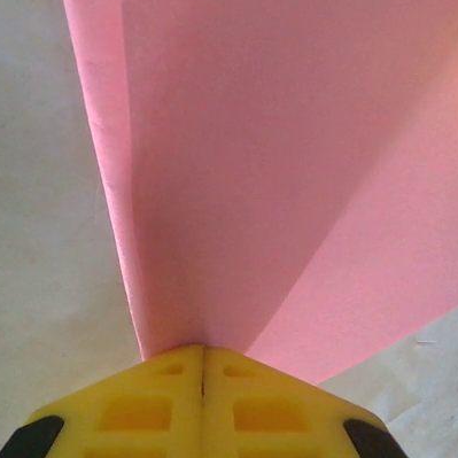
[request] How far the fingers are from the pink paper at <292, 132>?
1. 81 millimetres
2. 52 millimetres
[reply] 2. 52 millimetres
